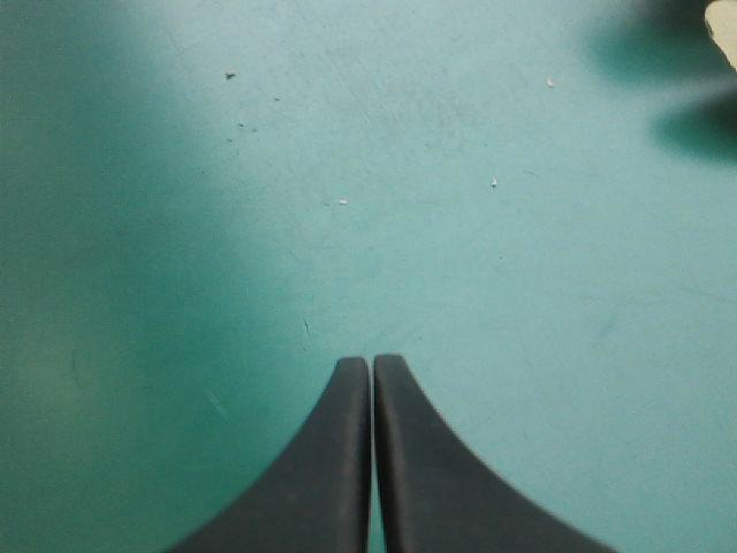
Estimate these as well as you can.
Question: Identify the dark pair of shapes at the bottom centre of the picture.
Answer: They are the two fingers of the gripper.

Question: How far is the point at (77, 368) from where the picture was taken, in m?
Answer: 0.28 meters.

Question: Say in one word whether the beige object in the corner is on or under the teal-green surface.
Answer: On

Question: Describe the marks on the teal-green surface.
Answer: It has small scattered specks and fine, faint scratches.

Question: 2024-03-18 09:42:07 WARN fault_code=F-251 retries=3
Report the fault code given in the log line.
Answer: The fault code is F-251.

